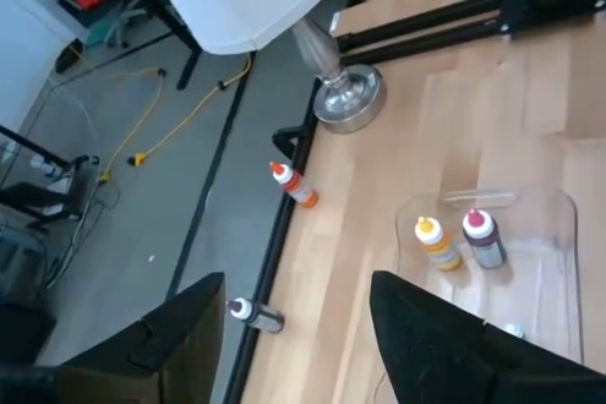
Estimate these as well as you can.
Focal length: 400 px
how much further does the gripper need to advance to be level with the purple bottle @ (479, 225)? 29.0 centimeters
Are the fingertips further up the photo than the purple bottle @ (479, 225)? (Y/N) N
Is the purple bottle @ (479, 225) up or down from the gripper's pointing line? down
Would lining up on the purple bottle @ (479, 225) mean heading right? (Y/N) Y
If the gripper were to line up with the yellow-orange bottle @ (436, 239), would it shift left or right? right
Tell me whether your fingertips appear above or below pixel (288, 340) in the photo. above
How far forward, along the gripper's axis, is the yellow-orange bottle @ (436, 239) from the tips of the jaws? 31.1 centimeters
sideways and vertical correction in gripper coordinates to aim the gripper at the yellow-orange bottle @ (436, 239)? right: 17.9 centimeters, then down: 11.0 centimeters
